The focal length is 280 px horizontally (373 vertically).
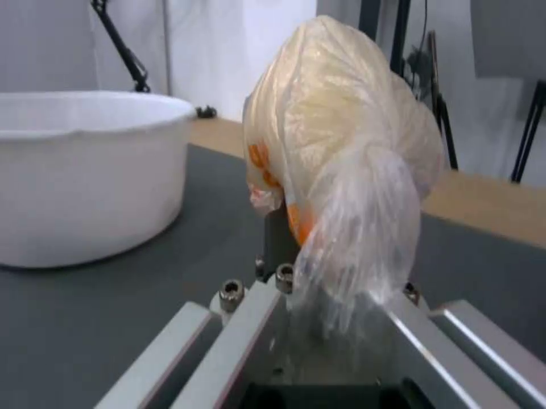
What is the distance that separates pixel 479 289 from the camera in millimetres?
261

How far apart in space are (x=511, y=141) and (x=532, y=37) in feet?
4.345

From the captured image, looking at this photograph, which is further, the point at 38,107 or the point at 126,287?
the point at 38,107

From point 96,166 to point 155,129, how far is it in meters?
0.050

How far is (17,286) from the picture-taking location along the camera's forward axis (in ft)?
0.804

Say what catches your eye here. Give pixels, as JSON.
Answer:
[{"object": "bag", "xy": [341, 142]}]

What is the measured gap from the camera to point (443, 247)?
1.039ft

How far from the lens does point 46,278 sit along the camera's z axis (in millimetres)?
255

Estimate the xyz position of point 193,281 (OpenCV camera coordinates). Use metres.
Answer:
(-0.077, 0.056, 0.265)

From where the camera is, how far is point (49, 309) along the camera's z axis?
22.7 centimetres

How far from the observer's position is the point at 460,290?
258 mm

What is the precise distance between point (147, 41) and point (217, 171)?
2.168ft

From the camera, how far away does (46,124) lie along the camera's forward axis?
0.344m

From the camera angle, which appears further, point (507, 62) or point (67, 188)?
point (507, 62)

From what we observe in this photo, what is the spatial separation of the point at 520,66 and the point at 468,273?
1.488 meters

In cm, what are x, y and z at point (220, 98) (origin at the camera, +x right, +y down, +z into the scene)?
(-16.4, -24.4, 86.3)

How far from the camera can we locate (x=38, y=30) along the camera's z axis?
90.9 cm
